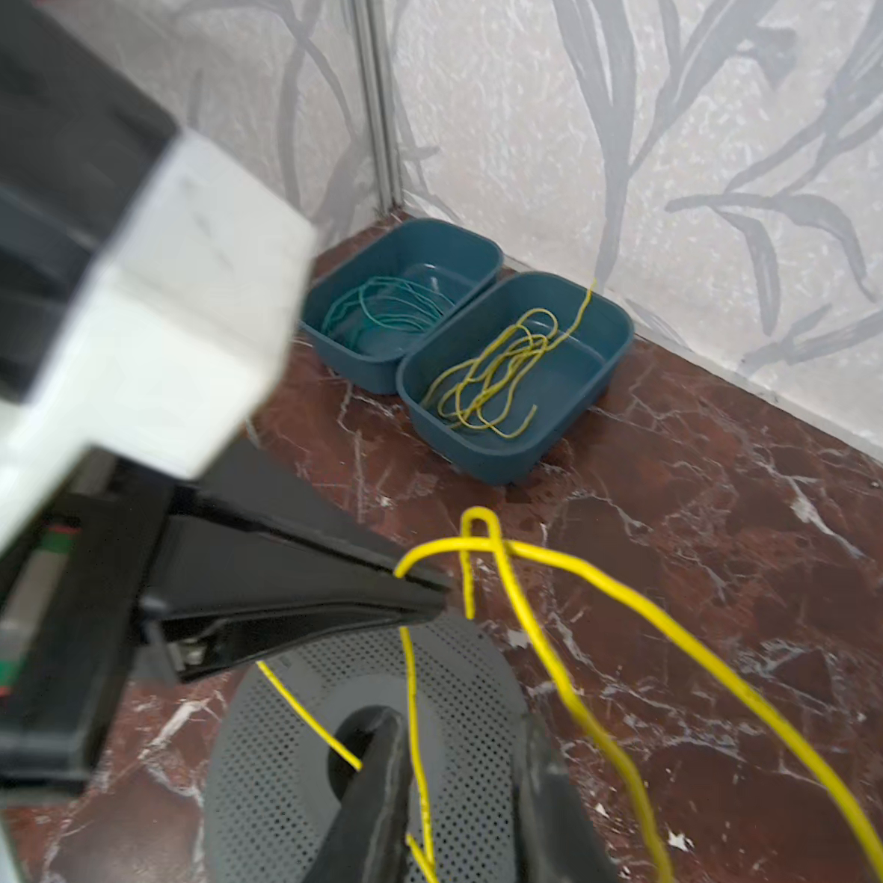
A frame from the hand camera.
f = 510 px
**What's the distance between the gripper's fingertips and the grey spool at <271, 804> (centimetres)? Leave out the unit.**
26.9

